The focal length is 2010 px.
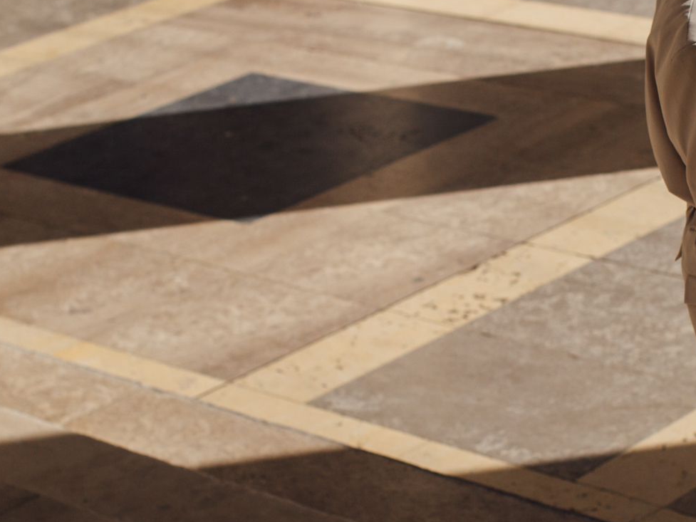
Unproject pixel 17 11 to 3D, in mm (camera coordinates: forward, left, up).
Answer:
(11596, 1879, 1426)

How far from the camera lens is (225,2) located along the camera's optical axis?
37.5ft

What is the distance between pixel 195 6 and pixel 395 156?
2.82 metres

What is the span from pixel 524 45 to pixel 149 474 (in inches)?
187

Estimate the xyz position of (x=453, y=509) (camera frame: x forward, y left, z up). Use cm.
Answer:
(603, -32, -75)

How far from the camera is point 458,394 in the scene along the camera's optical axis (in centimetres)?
683

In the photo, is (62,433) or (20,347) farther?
(20,347)

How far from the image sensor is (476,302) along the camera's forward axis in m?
7.51

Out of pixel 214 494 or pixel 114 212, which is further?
pixel 114 212

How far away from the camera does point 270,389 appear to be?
7.03 metres

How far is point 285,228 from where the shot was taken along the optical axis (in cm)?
835

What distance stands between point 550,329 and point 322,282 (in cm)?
104

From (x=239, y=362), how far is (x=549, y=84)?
9.88ft

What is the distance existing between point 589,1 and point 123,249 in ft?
11.7

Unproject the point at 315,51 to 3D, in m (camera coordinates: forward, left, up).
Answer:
(10.43, 0.16, 1.08)

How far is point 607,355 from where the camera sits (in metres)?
6.98

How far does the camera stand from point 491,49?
10.2 m

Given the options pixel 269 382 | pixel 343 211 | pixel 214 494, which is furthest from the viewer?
pixel 343 211

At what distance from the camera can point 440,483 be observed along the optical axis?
6196 mm

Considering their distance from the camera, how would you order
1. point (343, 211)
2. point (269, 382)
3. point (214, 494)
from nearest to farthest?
point (214, 494) < point (269, 382) < point (343, 211)

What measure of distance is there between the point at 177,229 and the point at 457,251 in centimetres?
125

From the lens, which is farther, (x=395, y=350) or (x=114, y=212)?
(x=114, y=212)

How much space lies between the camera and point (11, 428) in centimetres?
627
